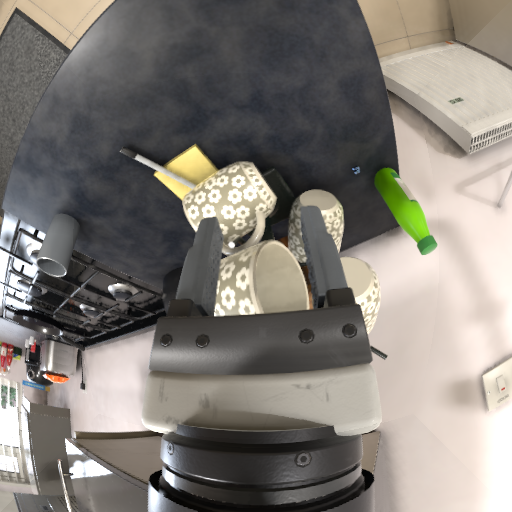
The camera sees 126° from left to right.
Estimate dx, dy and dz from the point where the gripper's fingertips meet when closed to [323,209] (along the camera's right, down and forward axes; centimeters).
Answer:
(8.6, -4.2, 16.5)

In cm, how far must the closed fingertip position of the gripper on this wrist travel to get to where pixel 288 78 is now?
19.8

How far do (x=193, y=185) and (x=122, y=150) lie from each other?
11.0 centimetres

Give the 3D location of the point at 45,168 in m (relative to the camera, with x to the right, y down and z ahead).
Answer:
(-0.305, -0.127, 0.223)

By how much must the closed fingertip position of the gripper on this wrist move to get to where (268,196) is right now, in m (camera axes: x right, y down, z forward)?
(0.011, -0.047, 0.122)

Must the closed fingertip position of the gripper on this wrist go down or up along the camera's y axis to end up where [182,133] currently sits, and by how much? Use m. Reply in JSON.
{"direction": "up", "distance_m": 0.130}

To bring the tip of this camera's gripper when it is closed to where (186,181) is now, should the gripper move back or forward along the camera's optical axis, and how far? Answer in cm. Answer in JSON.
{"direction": "forward", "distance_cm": 16.7}

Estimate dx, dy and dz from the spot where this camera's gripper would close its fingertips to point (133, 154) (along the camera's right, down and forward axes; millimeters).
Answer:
(-153, -106, 112)

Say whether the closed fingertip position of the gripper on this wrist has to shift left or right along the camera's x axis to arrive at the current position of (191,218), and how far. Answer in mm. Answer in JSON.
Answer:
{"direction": "left", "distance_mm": 74}

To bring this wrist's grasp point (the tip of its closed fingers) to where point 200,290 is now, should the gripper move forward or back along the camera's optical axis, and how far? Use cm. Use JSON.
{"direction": "back", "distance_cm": 3.5}

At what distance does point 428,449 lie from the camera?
0.838ft

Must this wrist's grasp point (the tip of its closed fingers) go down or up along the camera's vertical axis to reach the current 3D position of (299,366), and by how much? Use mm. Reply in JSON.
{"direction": "down", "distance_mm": 49}

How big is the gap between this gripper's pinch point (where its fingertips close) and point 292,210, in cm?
20.4

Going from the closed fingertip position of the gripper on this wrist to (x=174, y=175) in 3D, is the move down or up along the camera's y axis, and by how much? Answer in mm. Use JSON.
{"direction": "up", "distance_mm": 88}

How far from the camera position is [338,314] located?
66mm

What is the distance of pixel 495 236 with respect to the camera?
337mm

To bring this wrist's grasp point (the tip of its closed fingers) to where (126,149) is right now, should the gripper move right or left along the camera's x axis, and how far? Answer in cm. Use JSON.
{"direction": "left", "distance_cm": 16.1}

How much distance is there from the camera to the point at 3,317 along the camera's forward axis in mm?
656
